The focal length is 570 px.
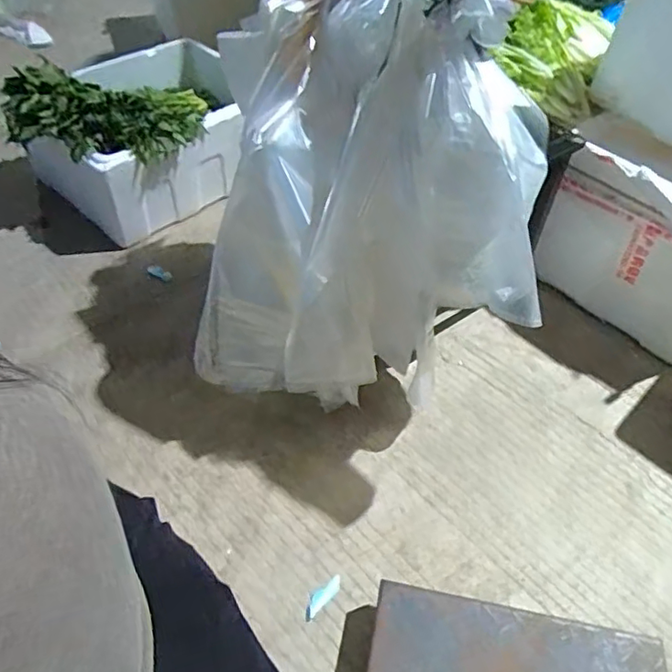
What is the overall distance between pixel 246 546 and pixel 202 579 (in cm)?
43.7

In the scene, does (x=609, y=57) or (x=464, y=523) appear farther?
(x=609, y=57)

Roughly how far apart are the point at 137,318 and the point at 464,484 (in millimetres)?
914

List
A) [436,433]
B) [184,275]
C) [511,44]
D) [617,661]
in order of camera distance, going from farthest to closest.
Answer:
[184,275], [511,44], [436,433], [617,661]

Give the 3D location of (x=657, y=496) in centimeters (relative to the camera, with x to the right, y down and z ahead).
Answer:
(59.6, 29.7, 103.7)

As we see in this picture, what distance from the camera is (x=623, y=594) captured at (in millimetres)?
914

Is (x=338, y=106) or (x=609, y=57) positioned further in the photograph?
(x=609, y=57)

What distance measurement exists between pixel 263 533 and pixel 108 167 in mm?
1007

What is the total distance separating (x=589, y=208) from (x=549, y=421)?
0.452 metres

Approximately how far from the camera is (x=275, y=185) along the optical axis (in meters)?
0.868

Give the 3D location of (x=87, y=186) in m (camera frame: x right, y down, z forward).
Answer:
(-0.672, -0.405, 1.555)

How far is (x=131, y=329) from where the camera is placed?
4.767 ft

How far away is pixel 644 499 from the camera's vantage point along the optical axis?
3.381 ft

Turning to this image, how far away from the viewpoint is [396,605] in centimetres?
81.2

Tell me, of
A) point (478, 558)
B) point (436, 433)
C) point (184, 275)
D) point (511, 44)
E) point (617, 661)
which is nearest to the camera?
point (617, 661)

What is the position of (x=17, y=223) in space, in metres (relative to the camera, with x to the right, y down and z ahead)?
(-0.923, -0.327, 1.671)

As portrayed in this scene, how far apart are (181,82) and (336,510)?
1560mm

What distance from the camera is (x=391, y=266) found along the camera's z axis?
0.896 metres

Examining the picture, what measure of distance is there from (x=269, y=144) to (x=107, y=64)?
138.0 cm

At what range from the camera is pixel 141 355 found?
1.399 meters

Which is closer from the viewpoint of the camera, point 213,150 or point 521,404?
point 521,404

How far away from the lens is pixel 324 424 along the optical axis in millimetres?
1131

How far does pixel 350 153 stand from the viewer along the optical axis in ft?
2.711
